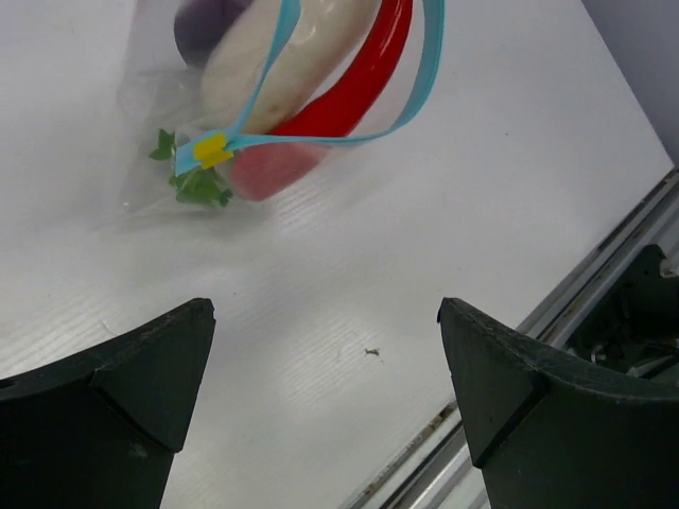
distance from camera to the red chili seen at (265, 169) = 0.216 meters
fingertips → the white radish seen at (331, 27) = 0.131 meters
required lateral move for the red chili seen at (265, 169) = Left
